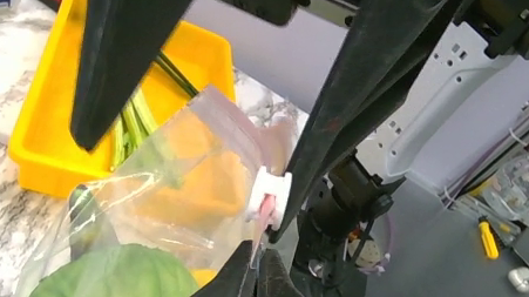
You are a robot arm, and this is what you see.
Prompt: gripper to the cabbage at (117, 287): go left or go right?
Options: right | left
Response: left

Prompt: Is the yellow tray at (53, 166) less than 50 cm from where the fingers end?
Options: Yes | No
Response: Yes

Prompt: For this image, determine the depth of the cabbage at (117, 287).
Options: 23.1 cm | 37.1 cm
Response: 23.1 cm

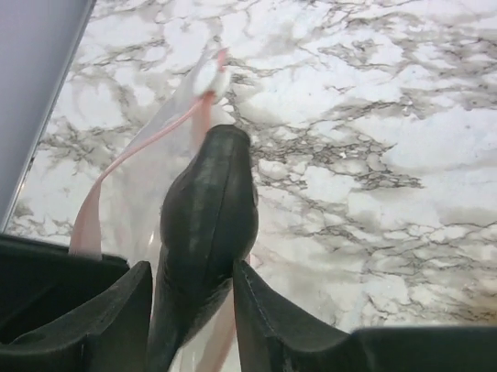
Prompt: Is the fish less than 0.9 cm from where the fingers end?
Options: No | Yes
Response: No

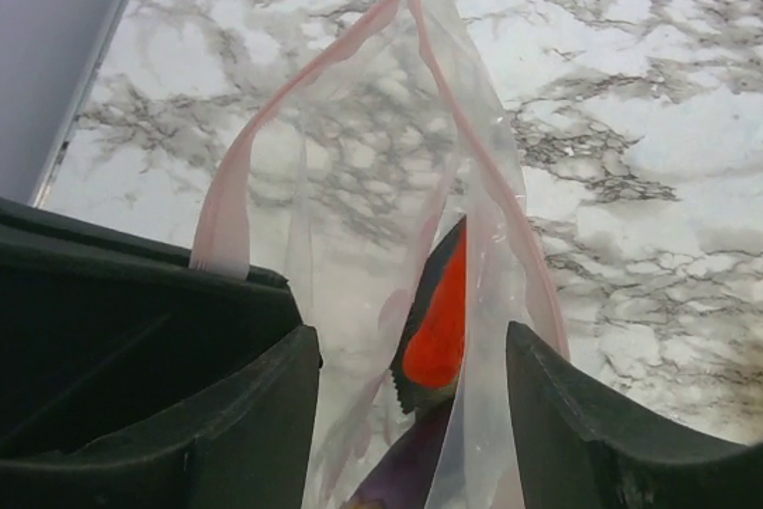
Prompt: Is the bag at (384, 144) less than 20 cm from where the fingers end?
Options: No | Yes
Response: No

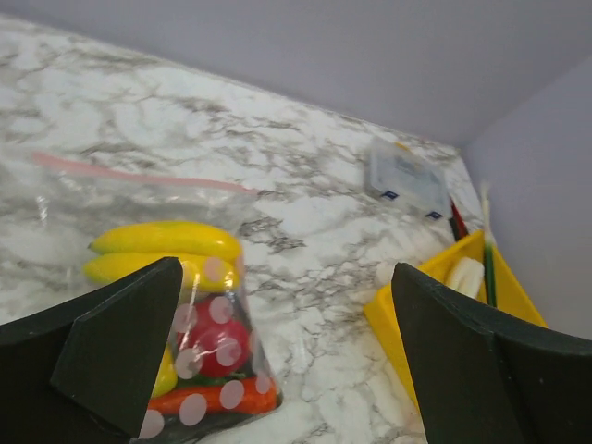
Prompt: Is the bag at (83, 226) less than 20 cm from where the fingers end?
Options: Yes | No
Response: No

